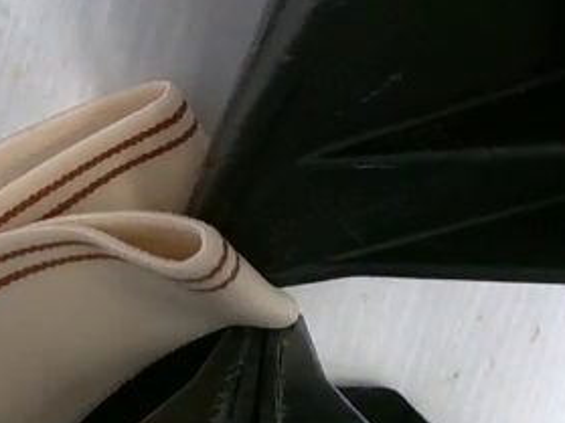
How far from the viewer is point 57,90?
0.426ft

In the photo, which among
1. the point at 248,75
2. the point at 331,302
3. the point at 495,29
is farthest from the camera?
the point at 331,302

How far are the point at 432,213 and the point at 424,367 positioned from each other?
75 millimetres

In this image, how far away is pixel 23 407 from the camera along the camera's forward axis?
0.135m

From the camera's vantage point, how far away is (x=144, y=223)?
12.6 cm

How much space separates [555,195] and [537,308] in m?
0.090

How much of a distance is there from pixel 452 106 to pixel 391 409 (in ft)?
0.300

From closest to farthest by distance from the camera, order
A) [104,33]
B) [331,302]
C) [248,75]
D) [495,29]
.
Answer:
1. [495,29]
2. [248,75]
3. [104,33]
4. [331,302]

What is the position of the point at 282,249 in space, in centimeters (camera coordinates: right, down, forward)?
(0.0, 0.6, 11.6)

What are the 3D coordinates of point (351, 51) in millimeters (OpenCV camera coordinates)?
(8, -18, 89)

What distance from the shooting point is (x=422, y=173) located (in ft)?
0.329

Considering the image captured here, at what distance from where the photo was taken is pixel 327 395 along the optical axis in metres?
0.101

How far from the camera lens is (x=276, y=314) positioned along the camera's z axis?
0.130 metres

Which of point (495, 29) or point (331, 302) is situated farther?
point (331, 302)

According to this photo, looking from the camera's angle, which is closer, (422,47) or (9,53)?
(422,47)

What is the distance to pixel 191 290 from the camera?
0.128 m

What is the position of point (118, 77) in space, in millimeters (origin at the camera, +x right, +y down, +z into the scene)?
(-27, -22, 133)

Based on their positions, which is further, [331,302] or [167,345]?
[331,302]

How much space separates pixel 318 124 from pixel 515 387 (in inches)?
4.46

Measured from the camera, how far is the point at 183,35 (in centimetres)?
13.7

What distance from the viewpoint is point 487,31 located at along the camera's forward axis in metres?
0.084
